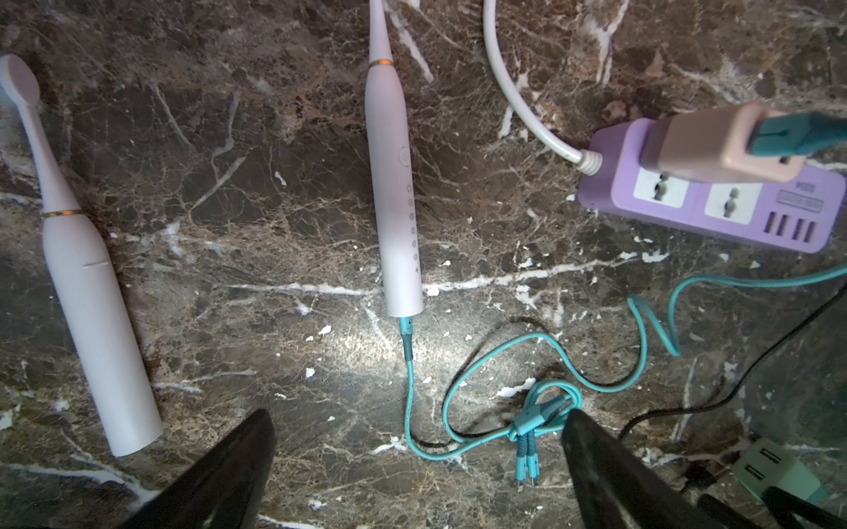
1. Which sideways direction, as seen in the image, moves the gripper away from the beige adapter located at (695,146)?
left
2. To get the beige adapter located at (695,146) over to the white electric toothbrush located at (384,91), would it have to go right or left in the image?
left
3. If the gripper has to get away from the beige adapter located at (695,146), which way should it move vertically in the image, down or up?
down
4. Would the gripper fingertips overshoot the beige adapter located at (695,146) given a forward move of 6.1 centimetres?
no
